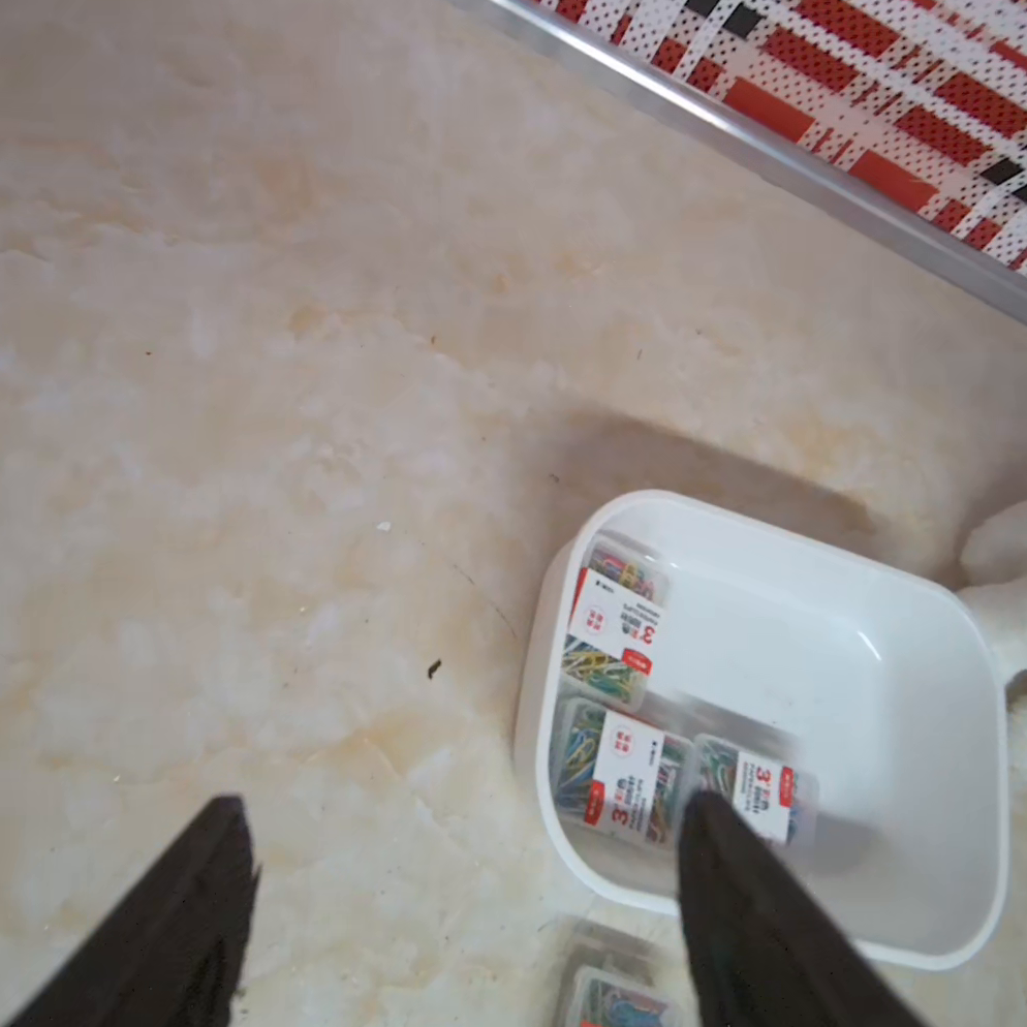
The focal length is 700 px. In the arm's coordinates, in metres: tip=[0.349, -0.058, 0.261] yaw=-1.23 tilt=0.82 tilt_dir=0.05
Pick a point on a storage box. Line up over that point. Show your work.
Storage box: at (854, 682)
Spot straight below the gripper: (306, 719)
Gap right in the picture ≈ 0.312 m
Gap up in the picture ≈ 0.013 m
Picture right, in the arm's axes = (cos(yaw), sin(yaw)) = (cos(-1.23), sin(-1.23)) = (0.334, -0.942)
Picture up, in the arm's axes = (-sin(yaw), cos(yaw)) = (0.942, 0.334)
Move = gap right × picture right + gap up × picture up = 0.312 × (0.334, -0.942) + 0.013 × (0.942, 0.334) = (0.116, -0.290) m
Goal = tip + move = (0.349, -0.058) + (0.116, -0.290) = (0.465, -0.348) m
Distance to move = √(0.116² + (-0.290)²) = 0.312 m
Lined up before the move (within 0.02 m)? 0.312 ≥ 0.02, so no
